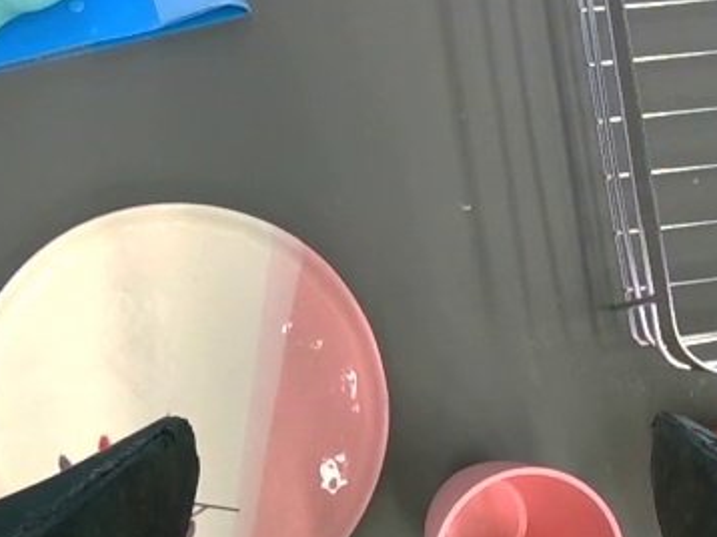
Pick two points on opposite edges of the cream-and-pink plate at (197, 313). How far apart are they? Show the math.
Physical span ~ 20.8 cm
Opposite edges: (4, 288), (361, 515)
Apparent span = sqrt((361 - 4)**2 + (515 - 288)**2) = 423 px
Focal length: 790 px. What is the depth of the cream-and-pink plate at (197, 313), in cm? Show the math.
Distance = focal length * physical span / apparent span = 790 * 20.8 / 423 = 38.8 cm
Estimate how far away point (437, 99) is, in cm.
42.0
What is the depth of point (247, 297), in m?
0.397
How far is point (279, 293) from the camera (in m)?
0.398
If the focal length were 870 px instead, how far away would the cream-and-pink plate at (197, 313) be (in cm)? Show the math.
Distance = focal length * physical span / apparent span = 870 * 20.8 / 423 = 42.8 cm
